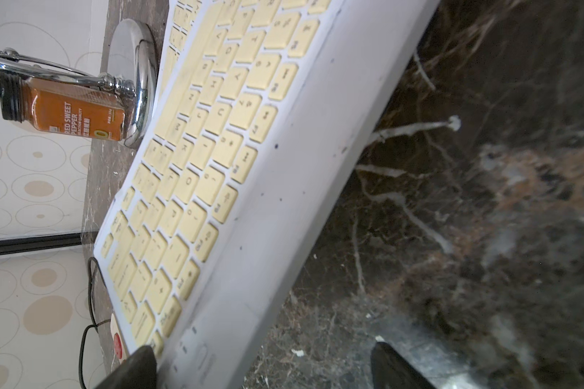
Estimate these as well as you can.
For the fingers to point straight at the orange spice bottle, how much horizontal and vertical travel is needed? Answer in millimeters. Digits only. Positive means right and down.
(-217, -69)
